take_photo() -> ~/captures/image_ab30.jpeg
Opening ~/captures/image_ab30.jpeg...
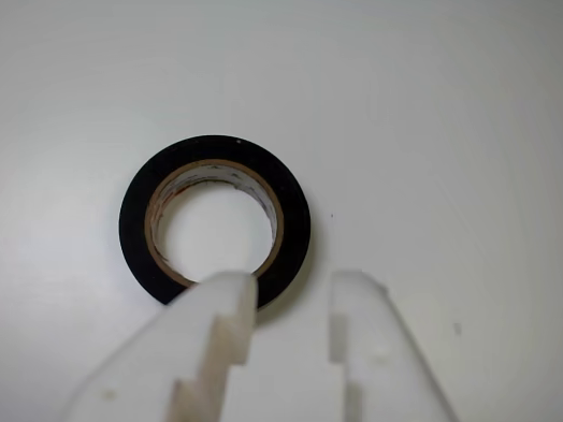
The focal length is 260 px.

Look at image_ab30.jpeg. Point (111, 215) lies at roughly 21.8 cm from the camera.
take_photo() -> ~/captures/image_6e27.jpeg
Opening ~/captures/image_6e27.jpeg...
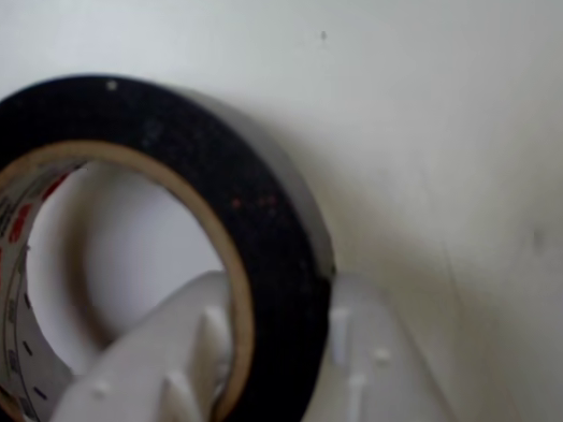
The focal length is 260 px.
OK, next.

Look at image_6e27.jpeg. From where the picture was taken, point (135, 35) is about 13.8 cm away.
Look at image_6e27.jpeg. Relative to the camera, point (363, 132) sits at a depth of 13.4 cm.
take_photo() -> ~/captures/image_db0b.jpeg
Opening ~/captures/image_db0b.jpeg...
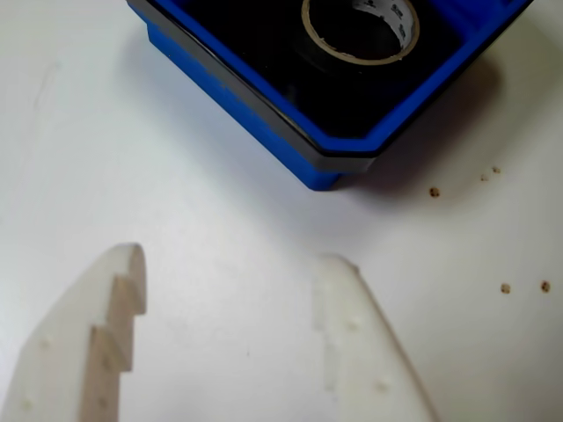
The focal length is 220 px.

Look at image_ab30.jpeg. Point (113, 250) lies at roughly 21.3 cm from the camera.
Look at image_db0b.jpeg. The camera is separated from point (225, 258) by 18.9 cm.
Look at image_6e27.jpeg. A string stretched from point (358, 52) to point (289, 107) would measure 4.3 cm.
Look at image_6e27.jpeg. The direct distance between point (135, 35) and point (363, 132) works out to 12.6 cm.
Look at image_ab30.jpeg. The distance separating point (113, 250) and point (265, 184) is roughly 13.3 cm.
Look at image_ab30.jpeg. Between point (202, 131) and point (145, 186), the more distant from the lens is point (202, 131).
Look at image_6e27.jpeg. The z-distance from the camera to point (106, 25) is 13.9 cm.
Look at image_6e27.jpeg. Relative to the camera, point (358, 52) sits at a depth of 13.2 cm.
